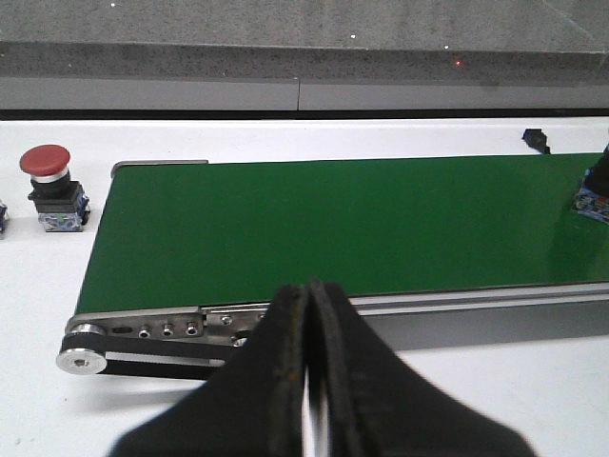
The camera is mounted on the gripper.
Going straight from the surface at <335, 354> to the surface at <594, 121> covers 27.3 in.
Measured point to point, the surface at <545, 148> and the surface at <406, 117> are 6.8 in apart.
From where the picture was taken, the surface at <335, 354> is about 3.2 in away.
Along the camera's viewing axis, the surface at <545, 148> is 22.6 in out.
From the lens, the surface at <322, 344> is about 3.7 in away.
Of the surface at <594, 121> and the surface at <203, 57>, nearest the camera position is the surface at <203, 57>.
